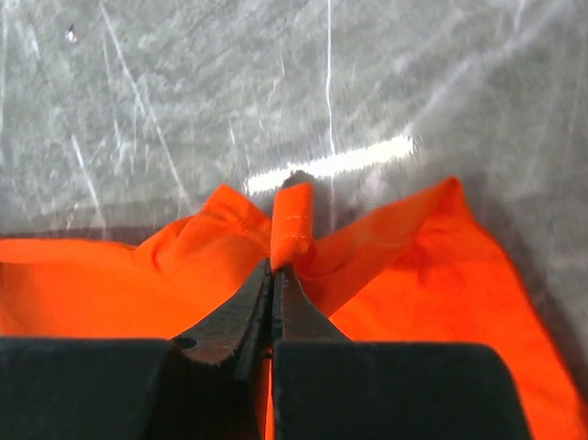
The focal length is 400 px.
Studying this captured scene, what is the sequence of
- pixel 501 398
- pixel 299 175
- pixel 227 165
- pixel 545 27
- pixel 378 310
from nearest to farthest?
pixel 501 398, pixel 545 27, pixel 378 310, pixel 299 175, pixel 227 165

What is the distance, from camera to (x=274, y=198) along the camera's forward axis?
0.273 metres

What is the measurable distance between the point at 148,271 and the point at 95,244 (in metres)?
0.069

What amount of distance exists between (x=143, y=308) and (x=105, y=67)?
0.203 metres

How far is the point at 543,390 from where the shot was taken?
0.651 feet

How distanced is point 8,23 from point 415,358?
19.54 inches

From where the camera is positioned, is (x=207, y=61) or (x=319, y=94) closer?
(x=319, y=94)

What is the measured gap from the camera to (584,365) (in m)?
0.201

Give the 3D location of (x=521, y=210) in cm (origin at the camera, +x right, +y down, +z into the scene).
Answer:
(11.5, -0.5, 20.2)

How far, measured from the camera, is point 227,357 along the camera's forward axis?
0.064m

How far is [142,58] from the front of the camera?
0.307 meters

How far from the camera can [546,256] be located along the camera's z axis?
0.200 m

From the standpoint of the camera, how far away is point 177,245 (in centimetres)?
29.3

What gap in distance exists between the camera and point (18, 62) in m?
0.388

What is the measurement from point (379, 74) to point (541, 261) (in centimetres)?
12.9

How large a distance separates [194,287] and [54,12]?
0.276 m

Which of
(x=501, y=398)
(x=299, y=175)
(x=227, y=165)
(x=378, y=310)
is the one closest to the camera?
(x=501, y=398)

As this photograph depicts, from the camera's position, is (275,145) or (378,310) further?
(275,145)

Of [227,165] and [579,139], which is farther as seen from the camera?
[227,165]

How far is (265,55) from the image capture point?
25.6 cm

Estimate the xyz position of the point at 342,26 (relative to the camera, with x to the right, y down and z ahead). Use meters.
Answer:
(0.028, -0.110, 0.228)

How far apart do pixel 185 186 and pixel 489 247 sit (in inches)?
8.46

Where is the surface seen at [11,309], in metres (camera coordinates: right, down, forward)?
(-0.324, 0.103, 0.454)
